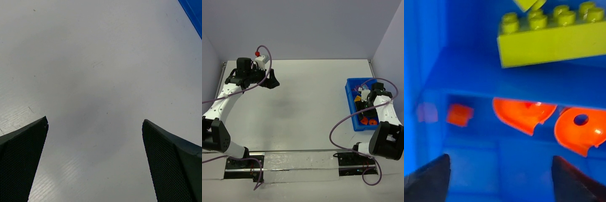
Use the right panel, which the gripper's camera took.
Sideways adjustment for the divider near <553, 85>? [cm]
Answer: right 3.3
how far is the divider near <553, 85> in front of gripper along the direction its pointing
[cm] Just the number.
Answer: 3.5
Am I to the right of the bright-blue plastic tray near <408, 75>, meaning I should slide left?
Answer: yep
